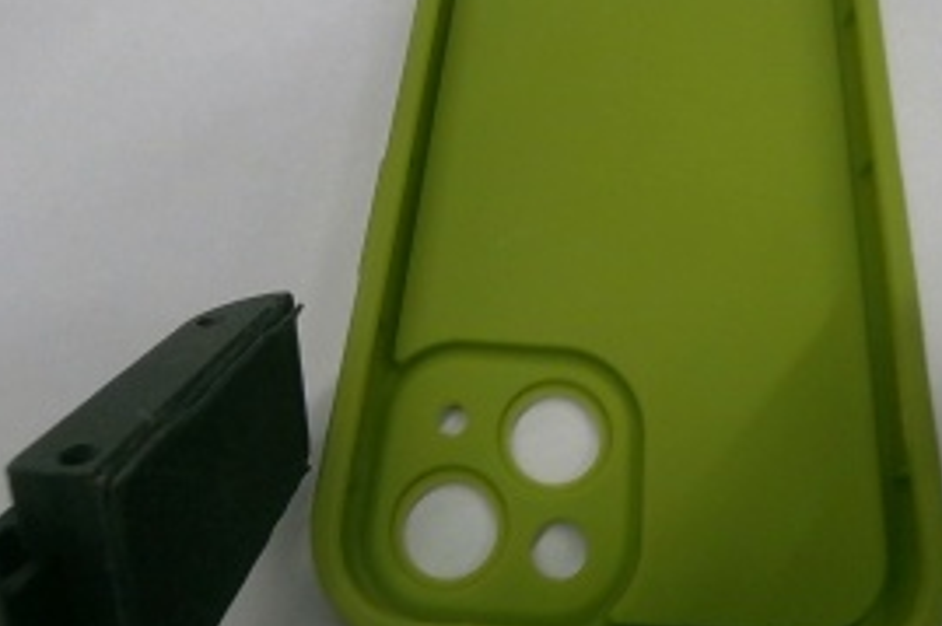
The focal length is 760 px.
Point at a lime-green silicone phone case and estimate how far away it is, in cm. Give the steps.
Pixel: (635, 264)
Edge pixels: (362, 272), (912, 272)
Size in pixels = 912 - 362 = 550 px
Actual size ≈ 8.0 cm
Depth = focal length * actual size / size in pixels = 760 * 8.0 / 550 = 11.1 cm
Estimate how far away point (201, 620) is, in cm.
6.8
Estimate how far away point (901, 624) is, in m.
0.09
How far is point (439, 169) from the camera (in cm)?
12.2
